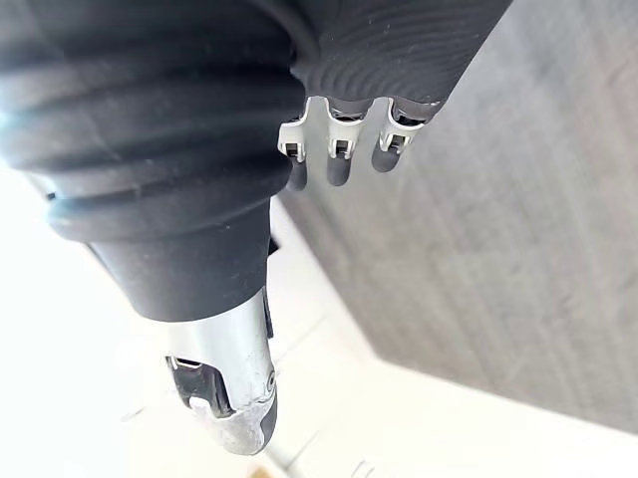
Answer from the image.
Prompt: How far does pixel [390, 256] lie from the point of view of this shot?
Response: 106.6cm

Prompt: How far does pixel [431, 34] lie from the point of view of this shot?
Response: 7.6cm

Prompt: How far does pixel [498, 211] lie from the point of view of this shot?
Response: 70.0cm

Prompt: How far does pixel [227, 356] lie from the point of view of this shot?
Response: 7.2cm

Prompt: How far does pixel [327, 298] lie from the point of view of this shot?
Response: 151.4cm

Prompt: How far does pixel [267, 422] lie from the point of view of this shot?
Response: 8.9cm

